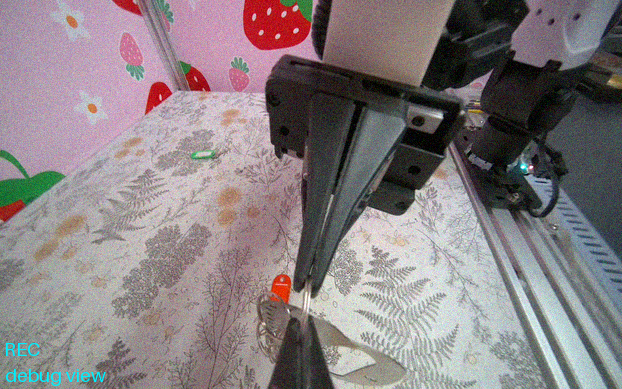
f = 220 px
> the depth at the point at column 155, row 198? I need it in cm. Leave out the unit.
36
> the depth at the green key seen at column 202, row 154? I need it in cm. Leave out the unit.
43
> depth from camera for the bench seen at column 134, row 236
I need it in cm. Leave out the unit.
31
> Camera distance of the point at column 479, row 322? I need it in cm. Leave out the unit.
22
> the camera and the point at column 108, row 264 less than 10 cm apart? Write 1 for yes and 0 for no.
0
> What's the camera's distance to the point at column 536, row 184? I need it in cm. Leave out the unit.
34
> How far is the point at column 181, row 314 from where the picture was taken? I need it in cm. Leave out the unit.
24
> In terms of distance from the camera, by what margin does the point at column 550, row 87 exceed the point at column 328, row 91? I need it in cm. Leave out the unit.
15
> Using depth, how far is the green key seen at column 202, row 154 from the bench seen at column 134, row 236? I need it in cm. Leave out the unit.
18
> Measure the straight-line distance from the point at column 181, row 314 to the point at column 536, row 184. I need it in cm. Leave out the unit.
53
